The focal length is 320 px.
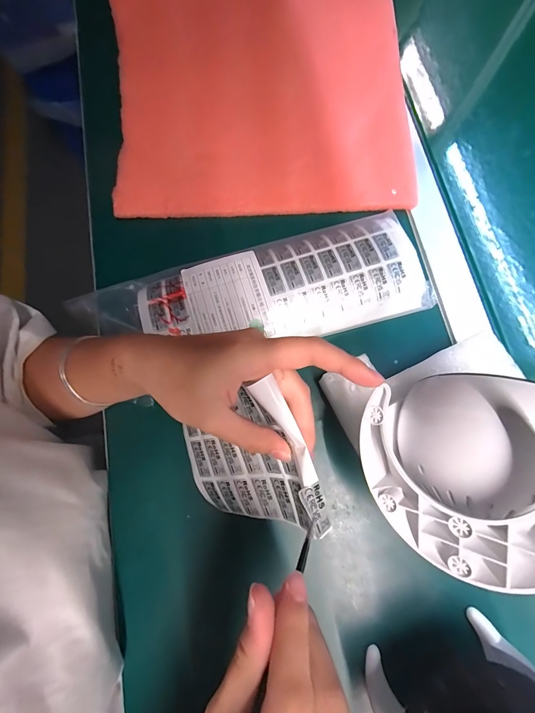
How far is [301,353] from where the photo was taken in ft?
0.567

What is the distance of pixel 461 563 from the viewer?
17.5 centimetres

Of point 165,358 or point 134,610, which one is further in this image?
point 134,610

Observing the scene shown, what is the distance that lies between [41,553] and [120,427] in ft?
0.387

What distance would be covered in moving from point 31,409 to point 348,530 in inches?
11.72

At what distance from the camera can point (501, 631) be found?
0.250 meters

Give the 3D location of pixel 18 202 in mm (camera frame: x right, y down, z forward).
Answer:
(-1086, -671, 1372)

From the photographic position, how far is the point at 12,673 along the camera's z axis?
0.167 meters

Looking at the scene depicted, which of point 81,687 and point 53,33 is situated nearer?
point 81,687

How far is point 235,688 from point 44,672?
0.418ft

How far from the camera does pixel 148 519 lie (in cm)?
29.6

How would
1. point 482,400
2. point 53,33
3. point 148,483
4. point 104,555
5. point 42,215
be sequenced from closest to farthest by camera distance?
point 482,400 → point 104,555 → point 148,483 → point 53,33 → point 42,215

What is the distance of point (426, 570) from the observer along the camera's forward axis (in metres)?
0.268

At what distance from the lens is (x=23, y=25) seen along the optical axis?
77.3cm

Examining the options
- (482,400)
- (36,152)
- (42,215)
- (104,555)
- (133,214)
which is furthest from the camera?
(42,215)

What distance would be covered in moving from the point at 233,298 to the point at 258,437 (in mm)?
150

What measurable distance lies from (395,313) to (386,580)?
0.785ft

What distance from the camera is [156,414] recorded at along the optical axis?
0.306m

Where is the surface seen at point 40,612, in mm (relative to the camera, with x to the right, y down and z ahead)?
(-135, 152, 187)

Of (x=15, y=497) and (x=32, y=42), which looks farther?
(x=32, y=42)

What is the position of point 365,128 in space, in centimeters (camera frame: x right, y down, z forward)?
(11.6, -26.8, 37.0)

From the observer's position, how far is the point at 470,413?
0.185 metres

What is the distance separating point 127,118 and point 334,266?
31.4 centimetres
